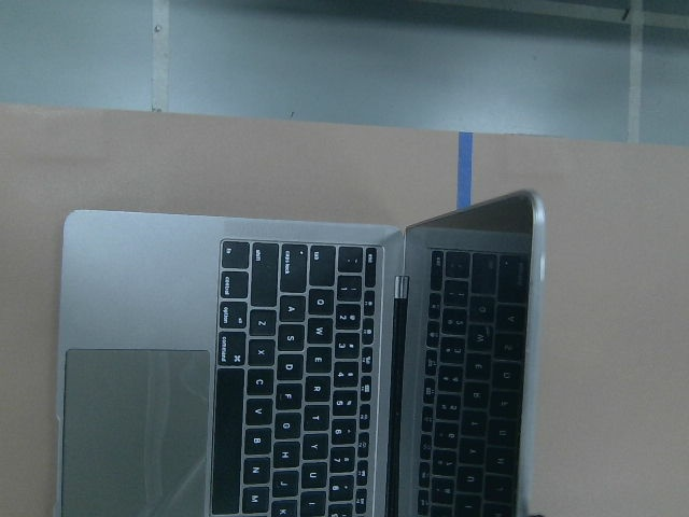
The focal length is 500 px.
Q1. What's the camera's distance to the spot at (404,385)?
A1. 33.9 centimetres

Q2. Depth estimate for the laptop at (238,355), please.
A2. 32.3 centimetres

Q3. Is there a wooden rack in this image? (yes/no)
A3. no

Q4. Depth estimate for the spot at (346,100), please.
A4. 118.6 centimetres

